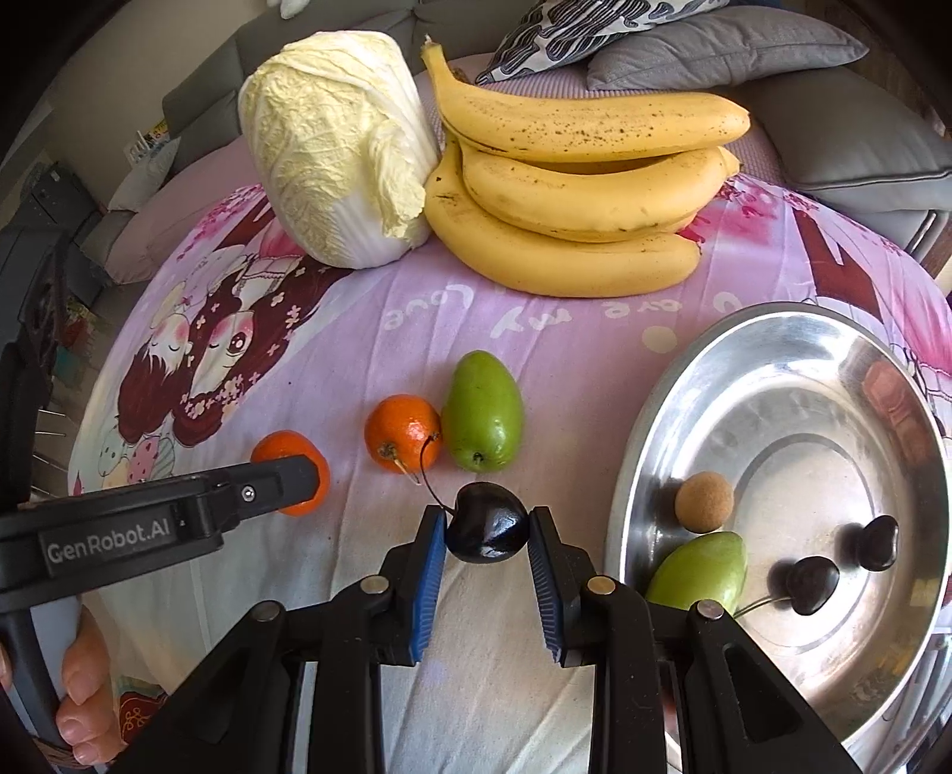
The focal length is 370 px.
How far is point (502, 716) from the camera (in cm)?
12.3
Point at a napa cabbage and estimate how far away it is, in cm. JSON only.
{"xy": [334, 155], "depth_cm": 13.3}
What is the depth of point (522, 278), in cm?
19.4
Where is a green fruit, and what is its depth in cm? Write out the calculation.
Pixel: (484, 411)
Endpoints: (441, 412), (523, 412)
Apparent size = 523 - 441 = 82 px
Real size ~ 3.6 cm
Distance from the camera = focal length * real size / apparent size = 370 * 3.6 / 82 = 16.2 cm
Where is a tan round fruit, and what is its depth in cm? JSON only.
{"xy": [704, 502], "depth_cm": 12.6}
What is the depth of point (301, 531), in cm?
17.7
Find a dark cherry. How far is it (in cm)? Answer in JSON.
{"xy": [487, 531], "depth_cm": 11.2}
